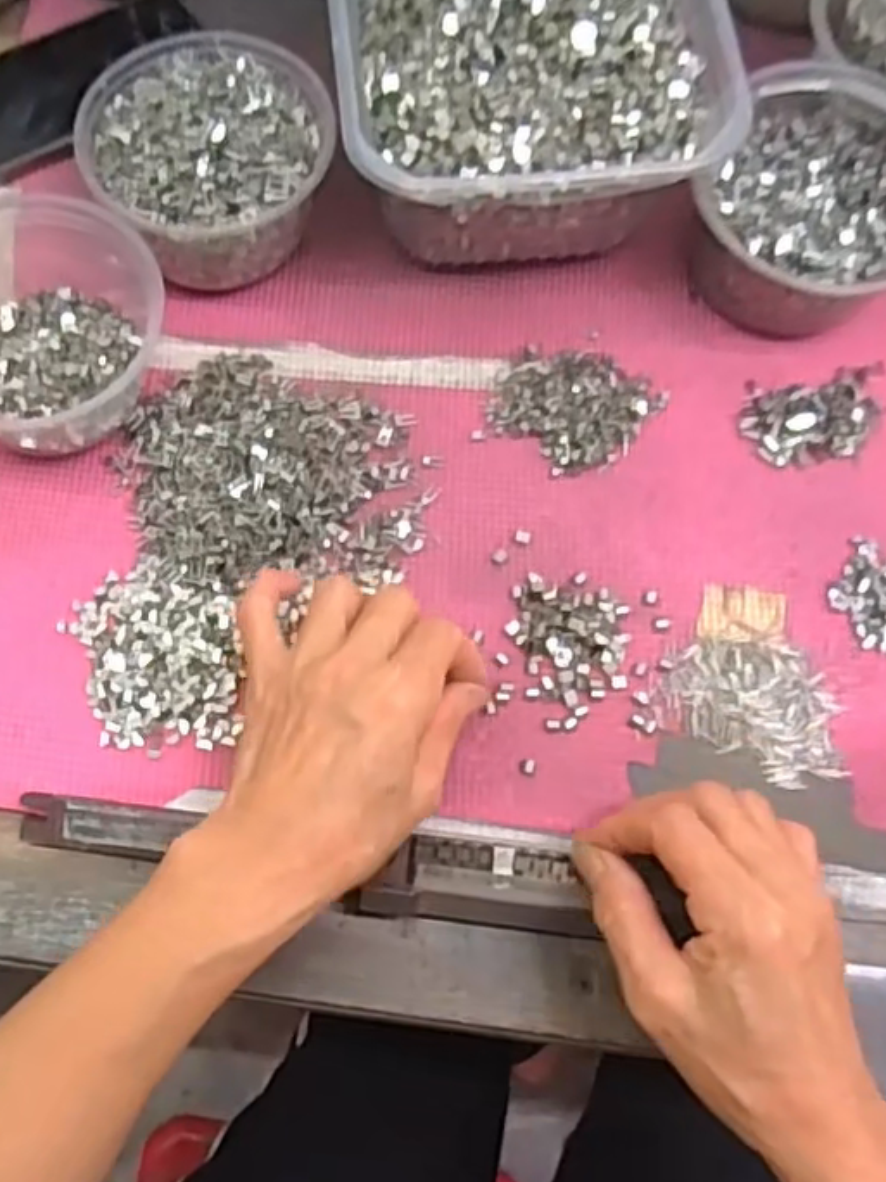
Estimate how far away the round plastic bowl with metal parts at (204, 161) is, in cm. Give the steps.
Edge pixels: (72, 144), (337, 144)
Physical size ~ 12.6 cm
Apparent size = 337 - 72 = 265 px
Focal length ~ 980 px
Depth = focal length * physical size / apparent size = 980 * 12.6 / 265 = 46.6 cm
